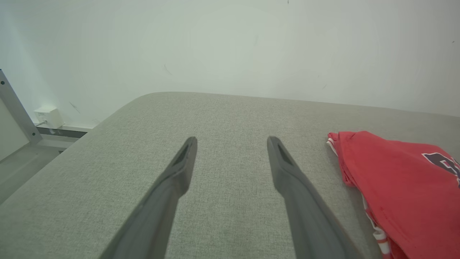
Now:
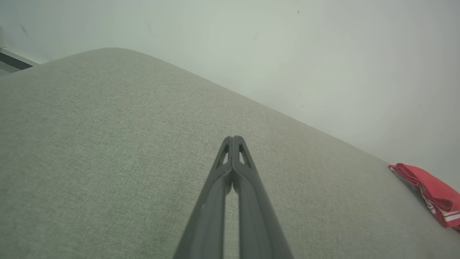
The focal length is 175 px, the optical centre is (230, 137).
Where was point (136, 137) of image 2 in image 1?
hidden
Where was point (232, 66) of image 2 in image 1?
[244, 74]
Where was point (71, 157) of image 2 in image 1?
[140, 185]
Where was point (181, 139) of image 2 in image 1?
[218, 149]
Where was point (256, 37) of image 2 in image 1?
[256, 41]
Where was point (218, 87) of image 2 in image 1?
[237, 97]
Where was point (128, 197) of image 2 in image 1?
[189, 204]
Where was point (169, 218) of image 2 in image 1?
[226, 214]
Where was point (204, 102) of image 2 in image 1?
[228, 113]
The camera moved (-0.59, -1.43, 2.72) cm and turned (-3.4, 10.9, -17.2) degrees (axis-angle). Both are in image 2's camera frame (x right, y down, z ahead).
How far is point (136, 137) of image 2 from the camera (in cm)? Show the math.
Same point in image 1: hidden, so can't triangulate
Depth by eye: about 21.8 cm
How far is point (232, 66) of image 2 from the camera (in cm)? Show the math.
Same point in image 1: (244, 74)
Lens distortion: small
With the camera's turn undone = (244, 74) rotated by (3.4, -10.9, 17.2) degrees = (231, 65)
Shift in x = 231 - 232 = -1 px, too small to triangulate
Depth by eye: about 60.1 cm
